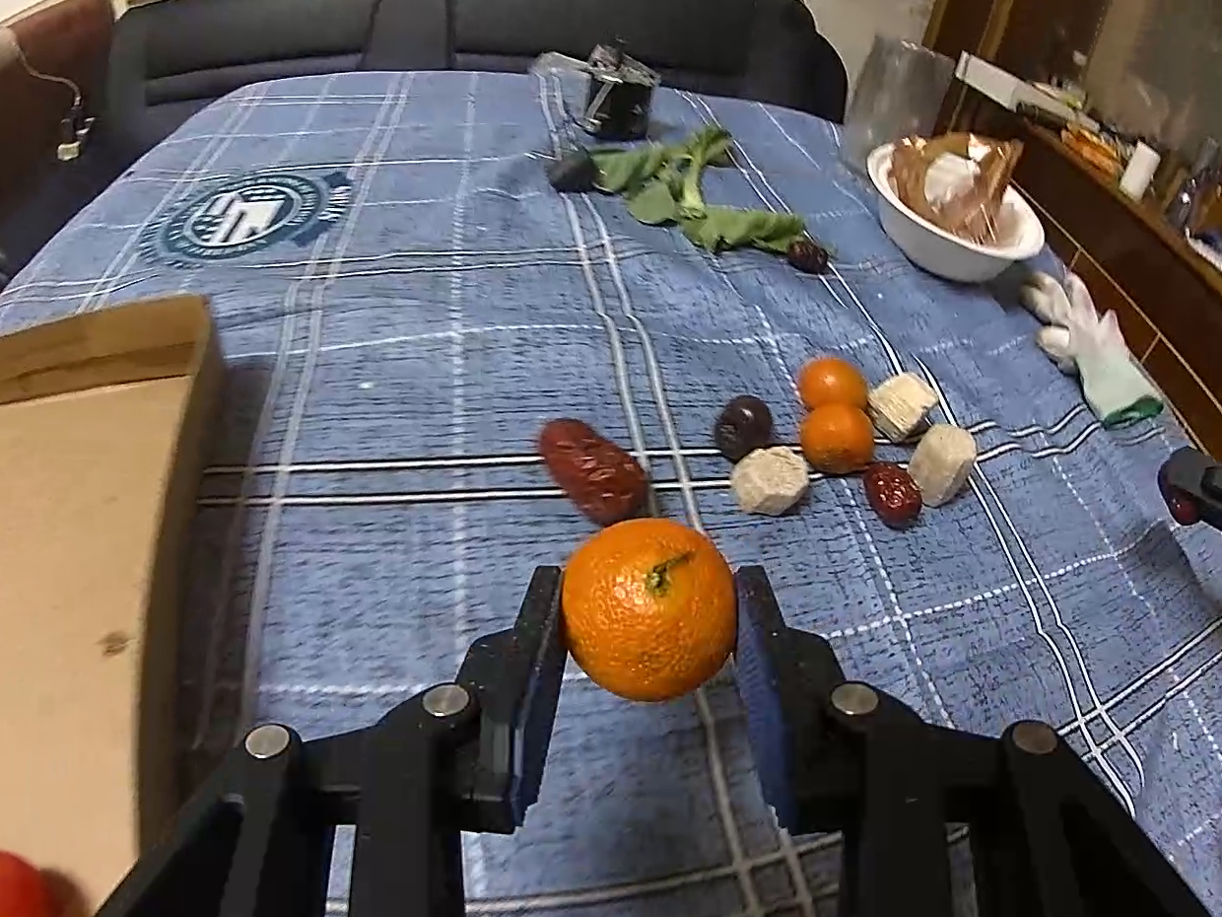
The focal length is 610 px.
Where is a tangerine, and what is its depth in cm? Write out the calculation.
Position in the image: (826, 382)
Edges: (797, 383), (865, 382)
Size in pixels = sqrt((865 - 797)^2 + (383 - 382)^2) = 68 px
Actual size: about 3.1 cm
Depth = focal length * actual size / size in pixels = 610 * 3.1 / 68 = 27.8 cm
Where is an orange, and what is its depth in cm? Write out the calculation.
Position in the image: (644, 591)
Edges: (562, 610), (735, 610)
Size in pixels = 735 - 562 = 173 px
Actual size: about 3.2 cm
Depth = focal length * actual size / size in pixels = 610 * 3.2 / 173 = 11.3 cm
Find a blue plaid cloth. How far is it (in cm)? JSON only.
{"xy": [409, 297], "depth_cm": 28.2}
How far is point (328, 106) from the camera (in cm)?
45.7
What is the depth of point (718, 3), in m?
1.086
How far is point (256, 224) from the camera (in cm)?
31.2
